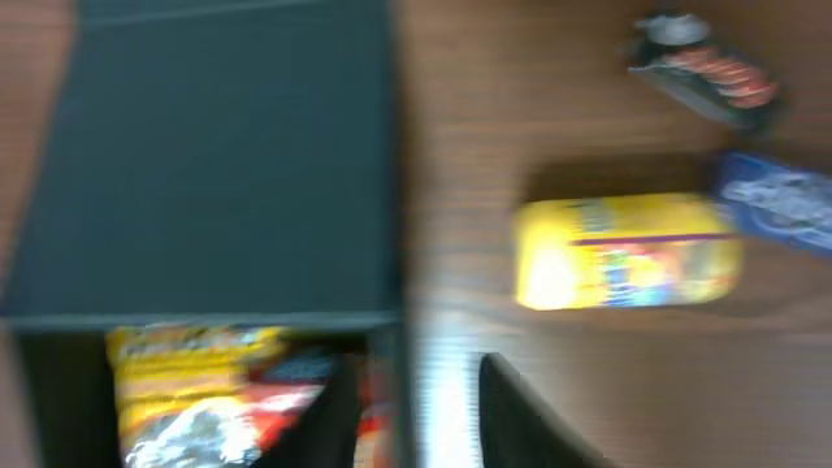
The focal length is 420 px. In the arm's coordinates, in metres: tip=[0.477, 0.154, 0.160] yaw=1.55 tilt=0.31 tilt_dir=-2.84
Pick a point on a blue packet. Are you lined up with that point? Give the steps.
Blue packet: at (780, 209)
Where the gripper would land: (441, 252)
Offset right in the picture: about 0.176 m
Offset up in the picture: about 0.032 m
Picture right, in the arm's axes = (cos(yaw), sin(yaw)) = (cos(1.55), sin(1.55)) = (0.021, 1.000)
Picture up, in the arm's axes = (-sin(yaw), cos(yaw)) = (-1.000, 0.021)
Move = offset right * picture right + offset up * picture up = 0.176 * (0.021, 1.000) + 0.032 * (-1.000, 0.021) = (-0.028, 0.177) m
Goal = tip + move = (0.477, 0.154) + (-0.028, 0.177) = (0.449, 0.331) m
Length of the move = sqrt((-0.028)^2 + 0.177^2) = 0.179 m
Lined up (within 0.02 m)? 0.179 >= 0.02, so no
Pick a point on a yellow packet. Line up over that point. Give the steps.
Yellow packet: at (624, 254)
Where the gripper would land: (441, 252)
Offset right in the picture: about 0.088 m
Offset up in the picture: about 0.012 m
Picture right, in the arm's axes = (cos(yaw), sin(yaw)) = (cos(1.55), sin(1.55)) = (0.021, 1.000)
Picture up, in the arm's axes = (-sin(yaw), cos(yaw)) = (-1.000, 0.021)
Move = offset right * picture right + offset up * picture up = 0.088 * (0.021, 1.000) + 0.012 * (-1.000, 0.021) = (-0.010, 0.088) m
Goal = tip + move = (0.477, 0.154) + (-0.010, 0.088) = (0.467, 0.242) m
Length of the move = sqrt((-0.010)^2 + 0.088^2) = 0.089 m
Already lined up (within 0.02 m)? 0.089 >= 0.02, so no
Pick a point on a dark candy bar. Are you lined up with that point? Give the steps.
Dark candy bar: at (702, 70)
Where the gripper would land: (441, 252)
Offset right in the picture: about 0.133 m
Offset up in the picture: about 0.102 m
Picture right, in the arm's axes = (cos(yaw), sin(yaw)) = (cos(1.55), sin(1.55)) = (0.021, 1.000)
Picture up, in the arm's axes = (-sin(yaw), cos(yaw)) = (-1.000, 0.021)
Move = offset right * picture right + offset up * picture up = 0.133 * (0.021, 1.000) + 0.102 * (-1.000, 0.021) = (-0.099, 0.135) m
Goal = tip + move = (0.477, 0.154) + (-0.099, 0.135) = (0.378, 0.289) m
Length of the move = sqrt((-0.099)^2 + 0.135^2) = 0.167 m
Lined up (within 0.02 m)? 0.167 >= 0.02, so no
